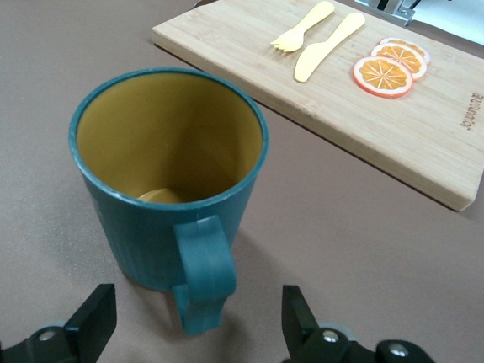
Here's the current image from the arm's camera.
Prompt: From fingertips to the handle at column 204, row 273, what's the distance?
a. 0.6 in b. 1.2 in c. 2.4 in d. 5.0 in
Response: c. 2.4 in

